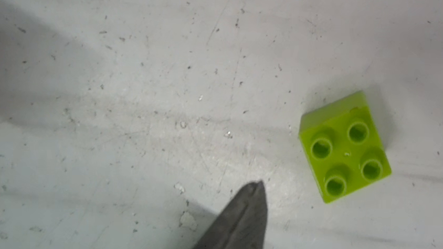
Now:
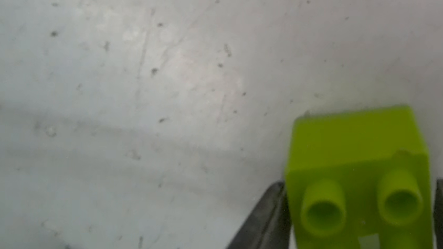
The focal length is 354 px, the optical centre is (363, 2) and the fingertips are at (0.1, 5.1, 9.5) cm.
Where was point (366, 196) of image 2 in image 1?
[342, 134]
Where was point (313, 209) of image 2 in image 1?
[315, 147]
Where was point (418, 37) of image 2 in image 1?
[380, 49]
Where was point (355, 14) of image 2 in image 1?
[346, 40]
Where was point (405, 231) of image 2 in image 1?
[364, 148]
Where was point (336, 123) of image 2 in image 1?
[341, 101]
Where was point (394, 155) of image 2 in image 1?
[351, 110]
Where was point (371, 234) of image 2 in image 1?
[346, 153]
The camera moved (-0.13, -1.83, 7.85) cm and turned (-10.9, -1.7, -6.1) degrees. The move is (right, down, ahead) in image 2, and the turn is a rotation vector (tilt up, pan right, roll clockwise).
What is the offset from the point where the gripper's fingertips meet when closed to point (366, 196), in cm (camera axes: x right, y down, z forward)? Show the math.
Match in image 1: (342, 134)
Lens distortion: small
Corrected for the turn = (342, 134) rotated by (10.9, 1.7, 6.1) degrees = (344, 59)
Disparity in y = 59 − 196 = -137 px
Pixels from centre = 59 − 2 = 57 px
Depth = (focal length × move down − pixels from centre × move ahead) / disparity = (354 × (-1.83) − 57 × 7.85) / (-137) = (-647.82 − 447.45) / (-137) = -1095.27 / (-137) = 8.0 cm
Right of the camera ≈ 0.1 cm
Down from the camera ≈ 4.1 cm
From the fingertips = (right, down, depth) − fingertips = (0.1, 4.1, 8.0) − (0.1, 5.1, 9.5) = (0.0, -1.0, -1.5) cm
Would the fingertips close on that exact spot? maybe
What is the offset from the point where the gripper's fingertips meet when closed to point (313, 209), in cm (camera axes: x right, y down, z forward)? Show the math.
Match in image 1: (315, 147)
Lens distortion: small
Corrected for the turn = (315, 147) rotated by (10.9, 1.7, 6.1) degrees = (317, 68)
Disparity in y = 68 − 209 = -141 px
Pixels from centre = 68 − 2 = 66 px
Depth = (focal length × move down − pixels from centre × move ahead) / disparity = (354 × (-1.83) − 66 × 7.85) / (-141) = (-647.82 − 518.1) / (-141) = -1165.92 / (-141) = 8.3 cm
Right of the camera ≈ -1.2 cm
Down from the camera ≈ 4.5 cm
From the fingertips = (right, down, depth) − fingertips = (-1.2, 4.5, 8.3) − (0.1, 5.1, 9.5) = (-1.3, -0.6, -1.2) cm
Would the fingertips close on that exact spot? yes
